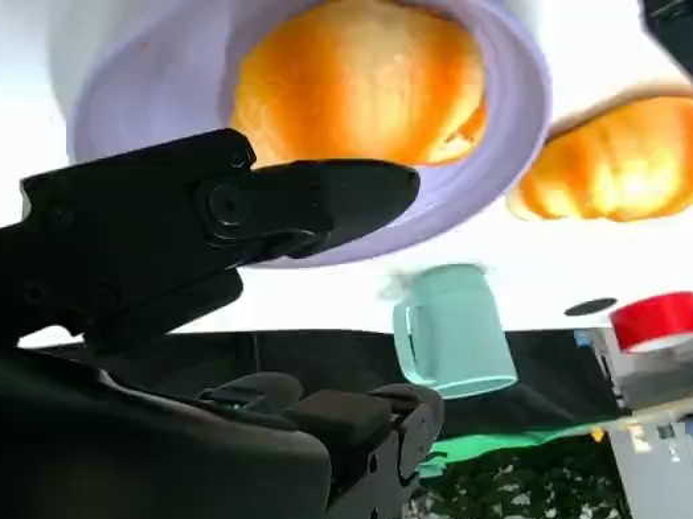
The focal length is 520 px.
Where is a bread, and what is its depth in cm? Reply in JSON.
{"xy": [361, 79], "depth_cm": 16.0}
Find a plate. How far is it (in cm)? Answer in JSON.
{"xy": [500, 144], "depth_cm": 24.1}
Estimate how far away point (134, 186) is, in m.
0.072
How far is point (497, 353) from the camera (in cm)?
39.6
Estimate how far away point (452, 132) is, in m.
0.191
